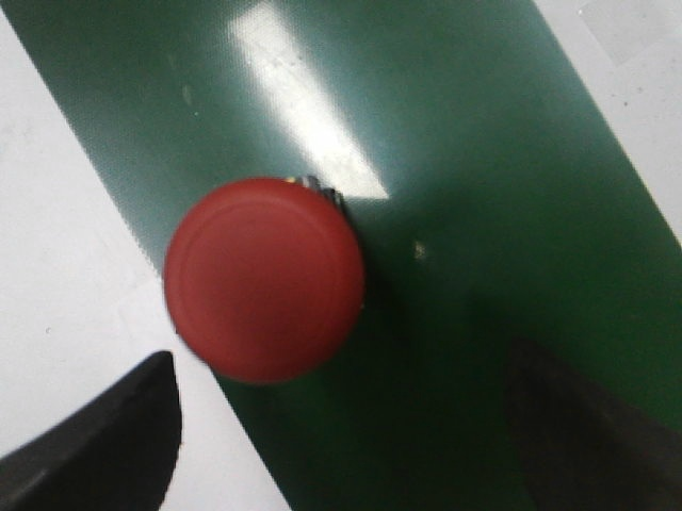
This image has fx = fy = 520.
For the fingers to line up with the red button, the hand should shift 0.016 m to the left.
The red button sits 0.093 m from the camera.
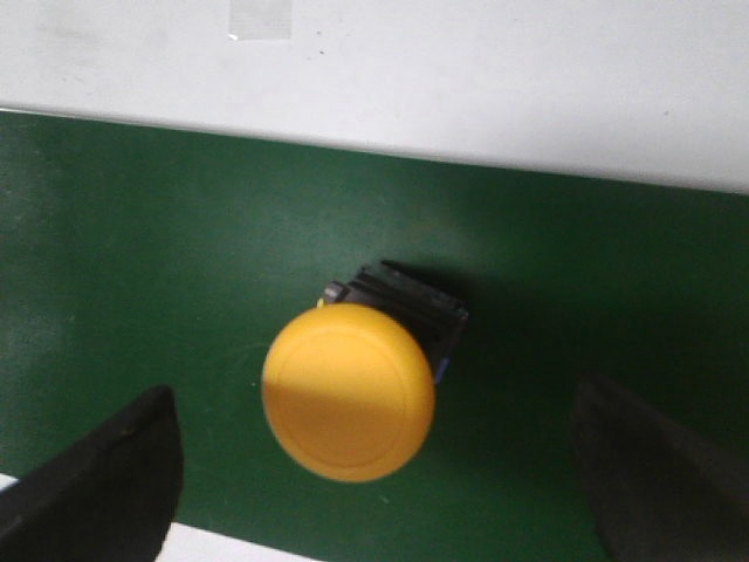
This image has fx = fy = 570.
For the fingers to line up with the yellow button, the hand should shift 0.008 m to the left.
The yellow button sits 0.125 m from the camera.
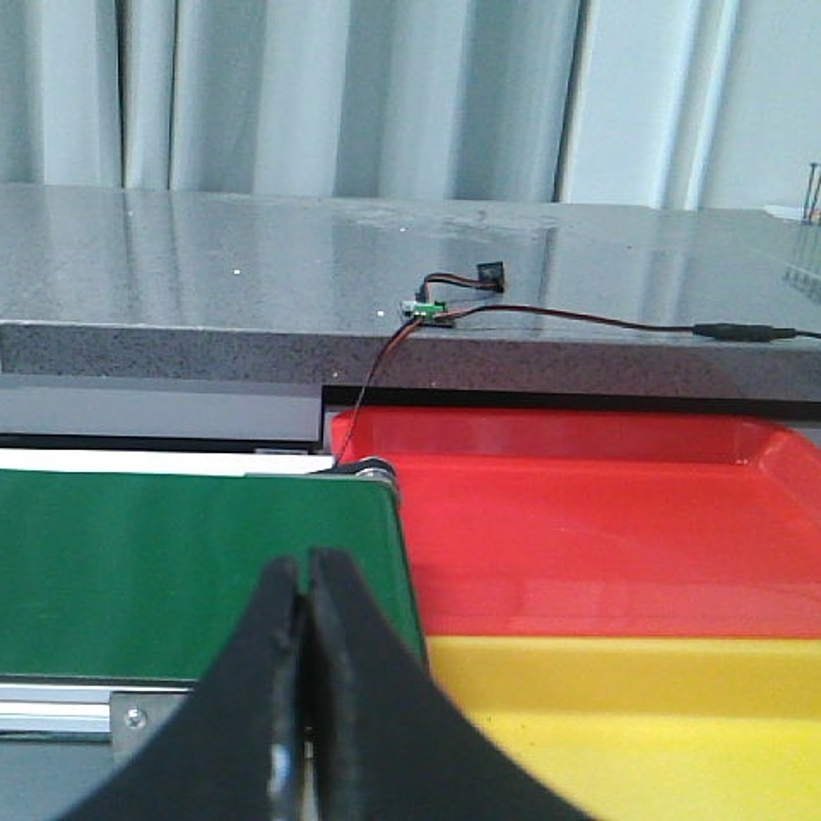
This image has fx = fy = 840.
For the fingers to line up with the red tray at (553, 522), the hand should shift 0.152 m to the right.
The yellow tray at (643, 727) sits 0.365 m from the camera.
